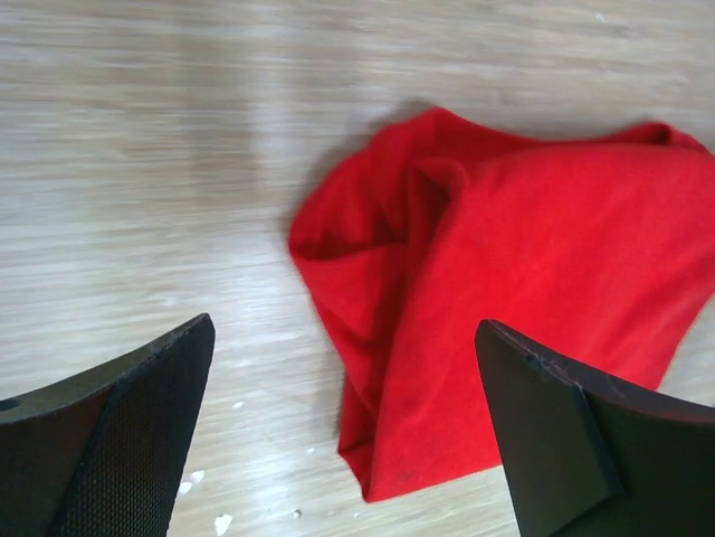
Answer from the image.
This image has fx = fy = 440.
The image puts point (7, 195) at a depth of 0.169 meters.
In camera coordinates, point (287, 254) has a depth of 0.216 meters.
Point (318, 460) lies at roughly 0.275 meters from the camera.
